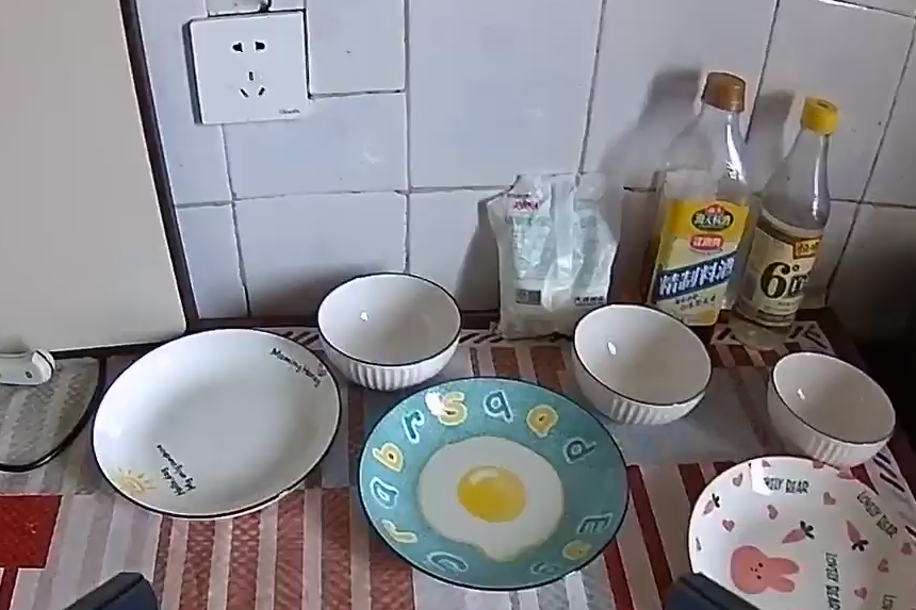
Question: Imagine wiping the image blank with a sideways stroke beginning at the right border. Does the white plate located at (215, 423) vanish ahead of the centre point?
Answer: No.

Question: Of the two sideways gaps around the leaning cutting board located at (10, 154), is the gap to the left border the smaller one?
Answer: Yes.

